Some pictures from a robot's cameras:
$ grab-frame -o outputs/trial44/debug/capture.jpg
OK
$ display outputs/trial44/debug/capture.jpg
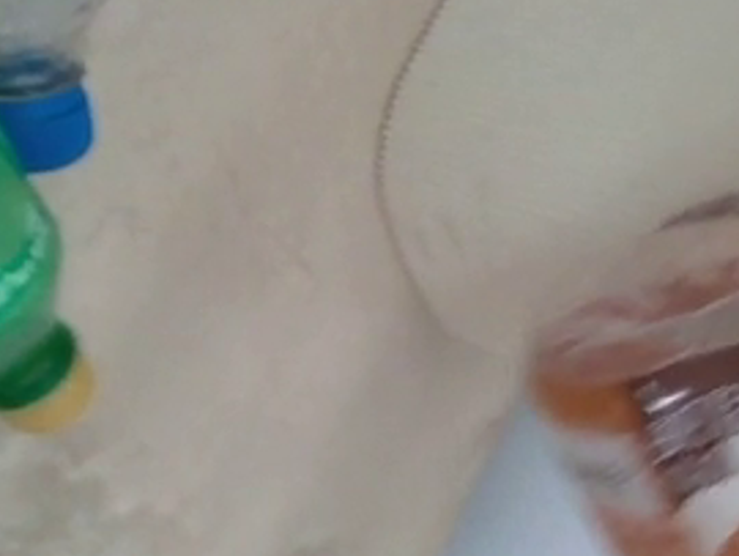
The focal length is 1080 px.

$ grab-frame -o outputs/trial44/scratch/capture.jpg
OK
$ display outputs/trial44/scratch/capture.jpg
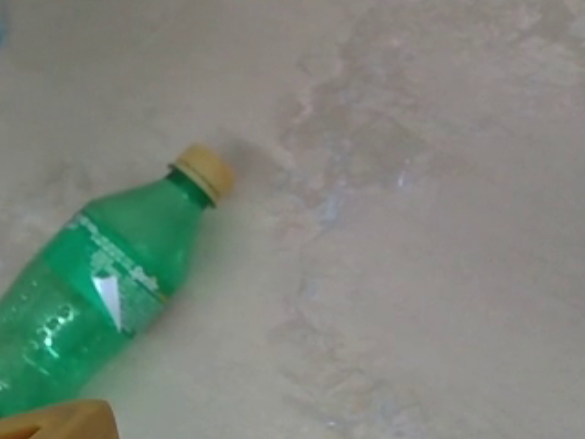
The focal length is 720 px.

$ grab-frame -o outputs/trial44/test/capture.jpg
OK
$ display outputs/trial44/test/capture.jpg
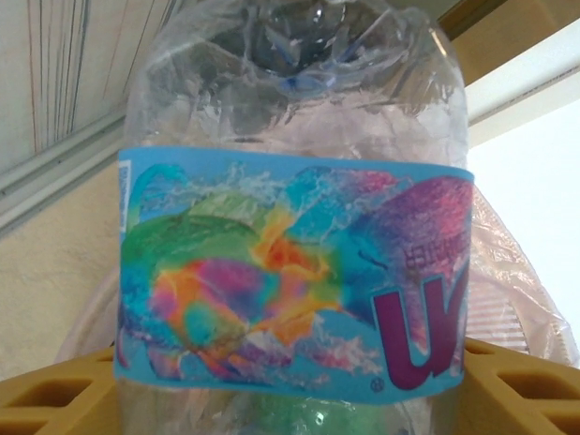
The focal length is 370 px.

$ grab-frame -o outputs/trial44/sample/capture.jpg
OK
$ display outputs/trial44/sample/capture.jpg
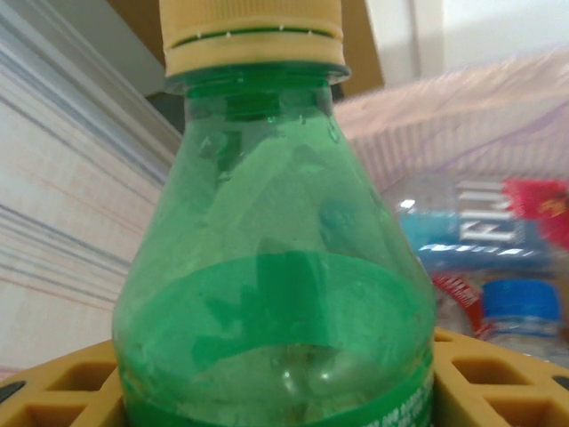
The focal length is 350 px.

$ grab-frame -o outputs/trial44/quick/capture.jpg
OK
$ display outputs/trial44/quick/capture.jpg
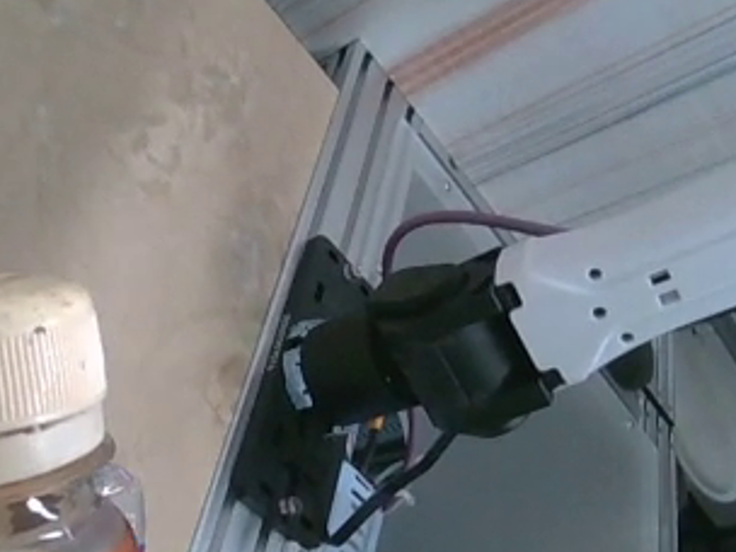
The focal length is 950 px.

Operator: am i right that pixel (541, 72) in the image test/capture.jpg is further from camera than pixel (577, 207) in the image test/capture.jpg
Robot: No
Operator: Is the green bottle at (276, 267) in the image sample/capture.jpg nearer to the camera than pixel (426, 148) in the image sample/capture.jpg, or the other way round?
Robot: The green bottle at (276, 267) in the image sample/capture.jpg
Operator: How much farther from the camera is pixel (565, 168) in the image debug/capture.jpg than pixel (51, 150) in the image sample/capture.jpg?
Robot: 0.177 meters
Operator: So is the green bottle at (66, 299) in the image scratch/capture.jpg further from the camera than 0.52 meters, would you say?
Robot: No
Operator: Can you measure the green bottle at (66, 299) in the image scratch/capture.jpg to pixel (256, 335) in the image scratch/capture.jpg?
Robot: 0.092 meters
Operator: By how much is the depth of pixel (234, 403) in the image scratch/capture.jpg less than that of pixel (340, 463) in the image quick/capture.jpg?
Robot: 0.191 meters
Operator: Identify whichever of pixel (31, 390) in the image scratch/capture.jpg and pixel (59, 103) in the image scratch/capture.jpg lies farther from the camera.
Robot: Pixel (59, 103) in the image scratch/capture.jpg
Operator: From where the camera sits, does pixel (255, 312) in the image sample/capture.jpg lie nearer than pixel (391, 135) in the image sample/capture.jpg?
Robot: Yes
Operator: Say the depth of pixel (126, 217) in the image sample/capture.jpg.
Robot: 0.343 meters
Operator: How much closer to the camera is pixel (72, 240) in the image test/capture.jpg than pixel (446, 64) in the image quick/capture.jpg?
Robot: 0.412 meters
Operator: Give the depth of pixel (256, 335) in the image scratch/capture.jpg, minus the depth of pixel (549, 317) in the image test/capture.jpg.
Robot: 0.142 meters
